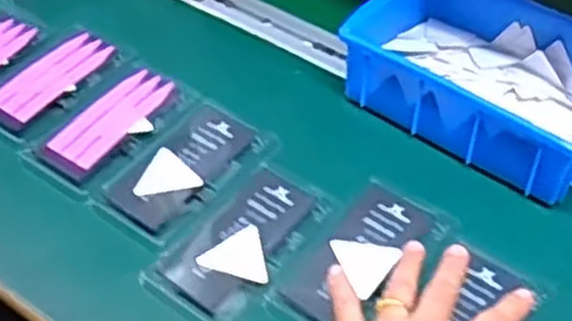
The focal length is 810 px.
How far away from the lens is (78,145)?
60.1cm

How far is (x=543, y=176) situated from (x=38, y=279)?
343mm

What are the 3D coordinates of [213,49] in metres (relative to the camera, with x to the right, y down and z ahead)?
(-0.062, -0.095, 0.694)

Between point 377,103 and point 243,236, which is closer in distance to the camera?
point 243,236

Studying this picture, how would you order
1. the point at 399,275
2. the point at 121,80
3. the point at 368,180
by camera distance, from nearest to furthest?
the point at 399,275 < the point at 368,180 < the point at 121,80

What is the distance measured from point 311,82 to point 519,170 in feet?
0.593

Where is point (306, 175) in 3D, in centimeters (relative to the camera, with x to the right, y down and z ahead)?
(1.5, 1.1, 58.0)

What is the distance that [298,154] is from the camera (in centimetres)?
59.2

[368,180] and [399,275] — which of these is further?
[368,180]

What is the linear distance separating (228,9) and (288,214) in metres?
0.247

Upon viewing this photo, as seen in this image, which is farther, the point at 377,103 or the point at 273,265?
the point at 377,103

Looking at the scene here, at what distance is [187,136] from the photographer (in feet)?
1.984

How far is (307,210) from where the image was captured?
557 mm

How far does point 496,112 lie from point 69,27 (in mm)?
368

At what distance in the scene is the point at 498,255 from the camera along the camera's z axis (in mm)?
530

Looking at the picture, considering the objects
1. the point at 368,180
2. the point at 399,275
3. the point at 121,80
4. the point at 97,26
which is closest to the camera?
the point at 399,275

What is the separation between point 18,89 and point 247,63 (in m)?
0.183

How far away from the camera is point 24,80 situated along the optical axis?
0.645 meters

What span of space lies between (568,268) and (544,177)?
6.3 centimetres

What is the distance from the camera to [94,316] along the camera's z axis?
51.2cm

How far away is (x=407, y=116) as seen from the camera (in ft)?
1.973

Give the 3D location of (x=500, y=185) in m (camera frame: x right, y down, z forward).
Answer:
(0.151, 0.018, 0.570)

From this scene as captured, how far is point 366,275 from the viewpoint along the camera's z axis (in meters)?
0.517
